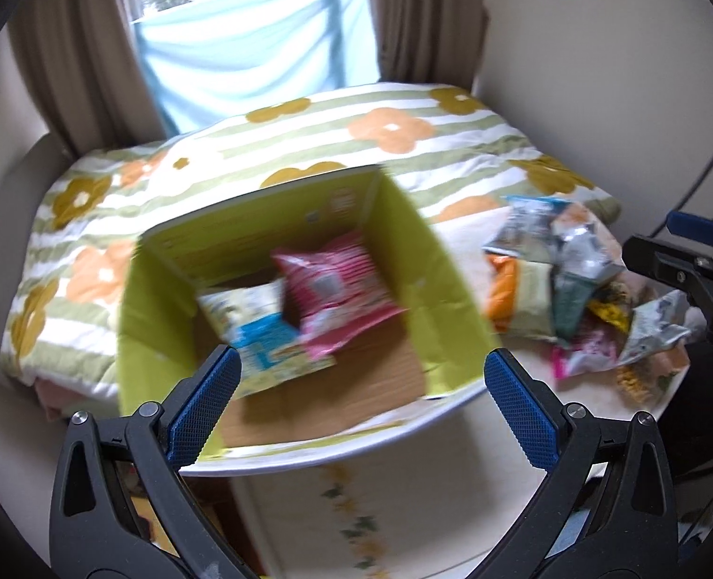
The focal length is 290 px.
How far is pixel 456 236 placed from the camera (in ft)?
1.308

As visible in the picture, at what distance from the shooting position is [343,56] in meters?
1.072

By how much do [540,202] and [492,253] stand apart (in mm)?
103

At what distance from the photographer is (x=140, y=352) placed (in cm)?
22.3

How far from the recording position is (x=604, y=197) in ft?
1.839

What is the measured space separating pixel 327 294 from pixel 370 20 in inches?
55.24

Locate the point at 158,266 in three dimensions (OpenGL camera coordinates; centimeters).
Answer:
(-23.6, 2.3, -28.7)

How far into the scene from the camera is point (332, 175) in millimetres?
291

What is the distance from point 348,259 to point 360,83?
138.6 cm

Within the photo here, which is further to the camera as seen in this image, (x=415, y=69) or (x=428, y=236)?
(x=415, y=69)

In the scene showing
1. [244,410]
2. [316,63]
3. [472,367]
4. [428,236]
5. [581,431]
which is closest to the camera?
[581,431]

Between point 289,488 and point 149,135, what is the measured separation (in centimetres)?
151.6

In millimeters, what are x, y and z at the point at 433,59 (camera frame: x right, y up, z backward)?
(368, 1104, -1038)

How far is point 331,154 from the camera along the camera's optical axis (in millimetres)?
787

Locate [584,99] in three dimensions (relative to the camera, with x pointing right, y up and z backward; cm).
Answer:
(77.6, 62.3, -58.6)

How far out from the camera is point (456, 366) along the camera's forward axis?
0.259 metres

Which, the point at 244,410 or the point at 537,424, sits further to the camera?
the point at 244,410

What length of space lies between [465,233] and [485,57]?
3.955 ft

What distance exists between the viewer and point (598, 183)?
27.22 inches

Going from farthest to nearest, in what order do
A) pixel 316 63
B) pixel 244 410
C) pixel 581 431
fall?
pixel 316 63 → pixel 244 410 → pixel 581 431

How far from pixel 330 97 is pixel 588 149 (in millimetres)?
989

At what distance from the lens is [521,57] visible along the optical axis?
2.431 ft
